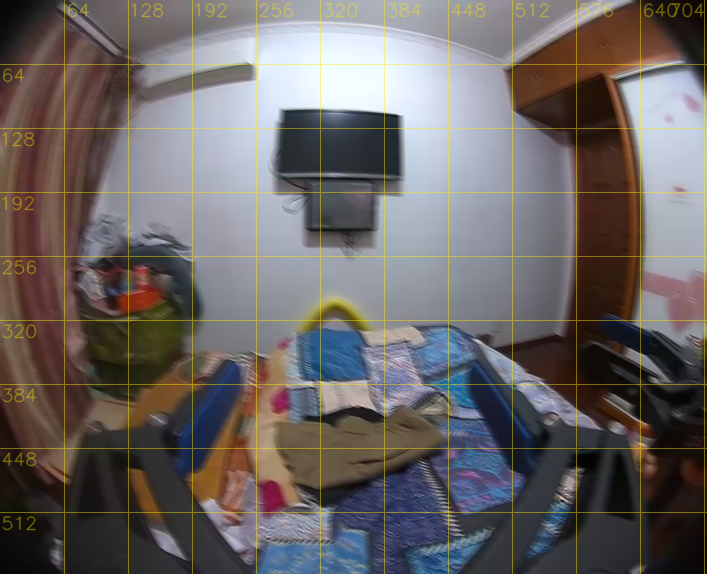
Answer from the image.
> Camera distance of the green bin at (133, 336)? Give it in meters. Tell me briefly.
1.05 m.
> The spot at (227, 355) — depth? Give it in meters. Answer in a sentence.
The spot at (227, 355) sits about 1.01 m away.
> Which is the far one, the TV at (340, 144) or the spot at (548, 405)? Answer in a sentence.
The TV at (340, 144) is deeper.
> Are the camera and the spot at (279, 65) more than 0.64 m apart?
Yes.
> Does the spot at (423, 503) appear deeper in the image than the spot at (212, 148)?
No.
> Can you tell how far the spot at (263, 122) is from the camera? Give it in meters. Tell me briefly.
1.38 m, roughly.
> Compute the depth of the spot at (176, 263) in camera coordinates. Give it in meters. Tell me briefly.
Maybe 1.32 m.
